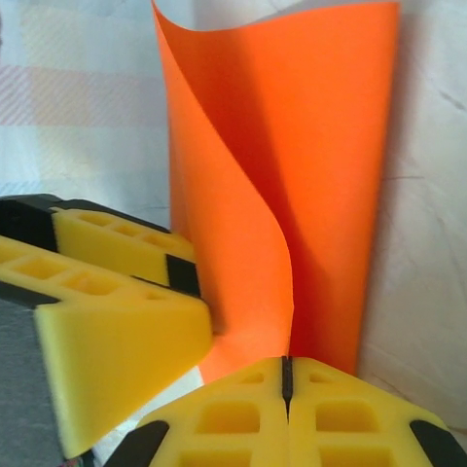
Relative to the gripper's current aim, how far over and up or down is the paper at pixel (297,146) in millimetres? 2 millimetres right / 52 millimetres up
If the gripper moves 7 millimetres in the direction it points, is it still short of the paper at pixel (297,146), or not? Yes
